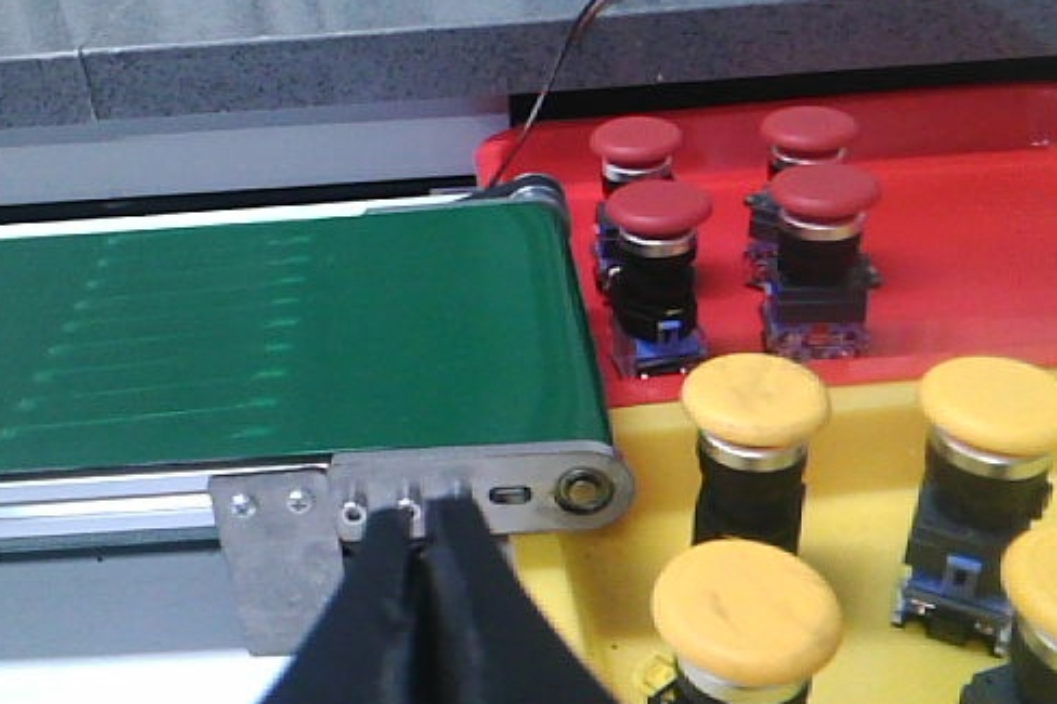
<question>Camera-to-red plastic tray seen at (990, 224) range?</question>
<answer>The red plastic tray seen at (990, 224) sits 50.6 centimetres from the camera.</answer>
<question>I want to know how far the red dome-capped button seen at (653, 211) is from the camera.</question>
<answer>Measured from the camera, the red dome-capped button seen at (653, 211) is 38.4 centimetres away.</answer>
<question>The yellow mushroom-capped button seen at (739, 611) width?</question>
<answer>The yellow mushroom-capped button seen at (739, 611) measures 3.7 centimetres across.</answer>
